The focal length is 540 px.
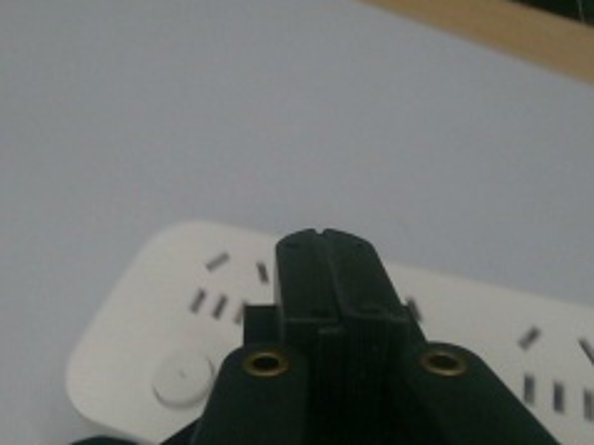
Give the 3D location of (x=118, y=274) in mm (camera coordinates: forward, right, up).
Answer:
(191, -65, -19)

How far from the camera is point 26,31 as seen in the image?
0.327 meters

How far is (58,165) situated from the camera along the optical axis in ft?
0.772

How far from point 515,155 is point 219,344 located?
162mm

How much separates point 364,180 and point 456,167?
0.039 m

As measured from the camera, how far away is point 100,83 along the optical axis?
0.283 m

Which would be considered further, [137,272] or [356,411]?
[137,272]

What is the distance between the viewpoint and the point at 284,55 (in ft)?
0.979

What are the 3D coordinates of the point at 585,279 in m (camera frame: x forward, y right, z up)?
(0.190, 0.098, -0.020)

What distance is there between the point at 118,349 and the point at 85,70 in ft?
0.687

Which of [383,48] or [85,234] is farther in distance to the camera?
[383,48]

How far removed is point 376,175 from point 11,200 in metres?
0.154

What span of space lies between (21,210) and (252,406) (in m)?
0.191

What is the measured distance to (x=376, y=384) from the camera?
7.4 centimetres

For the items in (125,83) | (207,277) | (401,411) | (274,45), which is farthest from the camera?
(274,45)

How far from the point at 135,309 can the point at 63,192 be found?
10.5 cm

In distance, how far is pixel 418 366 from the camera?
2.73 inches

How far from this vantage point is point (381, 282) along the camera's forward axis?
0.082 meters

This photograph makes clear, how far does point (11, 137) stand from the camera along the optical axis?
0.822 feet

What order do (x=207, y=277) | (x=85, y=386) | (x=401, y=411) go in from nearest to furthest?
(x=401, y=411) < (x=85, y=386) < (x=207, y=277)

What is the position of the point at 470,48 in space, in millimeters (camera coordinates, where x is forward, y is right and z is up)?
(300, 93, 93)

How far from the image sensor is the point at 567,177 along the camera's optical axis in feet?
0.739
